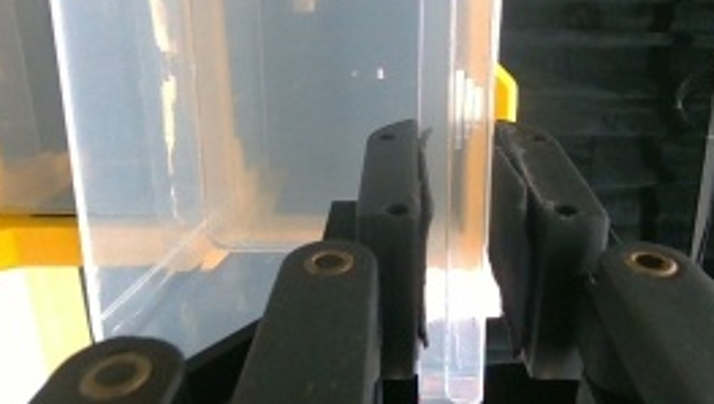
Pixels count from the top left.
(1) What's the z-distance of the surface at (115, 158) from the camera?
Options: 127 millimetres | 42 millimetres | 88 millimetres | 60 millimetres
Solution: 127 millimetres
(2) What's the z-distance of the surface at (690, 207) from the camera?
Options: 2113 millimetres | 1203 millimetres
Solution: 2113 millimetres
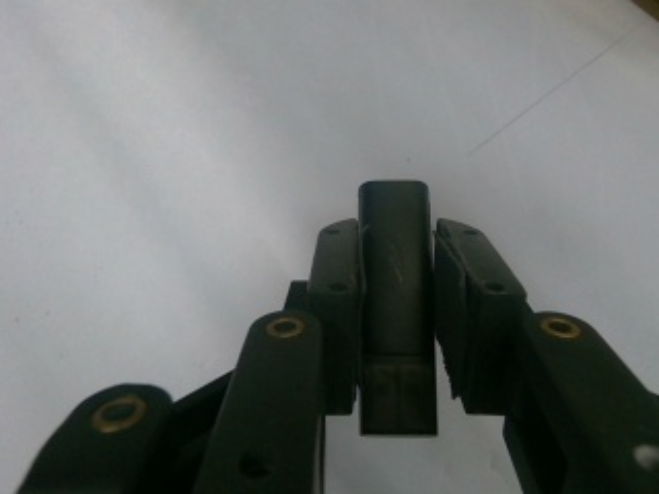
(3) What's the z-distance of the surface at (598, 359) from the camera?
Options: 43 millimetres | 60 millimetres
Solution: 60 millimetres
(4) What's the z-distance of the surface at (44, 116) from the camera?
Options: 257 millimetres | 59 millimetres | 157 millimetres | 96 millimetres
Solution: 157 millimetres
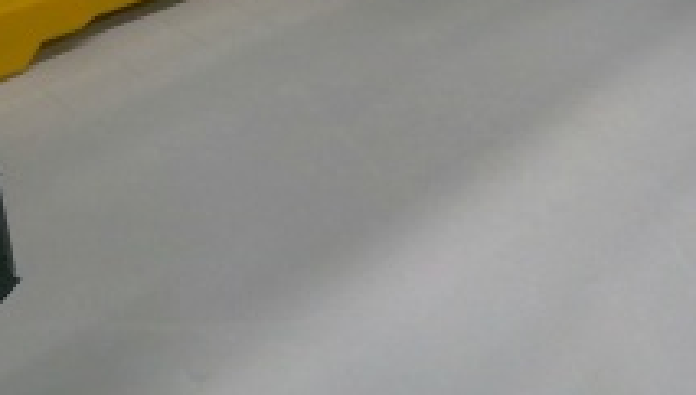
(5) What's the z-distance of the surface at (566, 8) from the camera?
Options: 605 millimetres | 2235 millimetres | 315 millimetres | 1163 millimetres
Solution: 315 millimetres
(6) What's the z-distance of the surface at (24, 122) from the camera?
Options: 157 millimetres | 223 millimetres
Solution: 223 millimetres
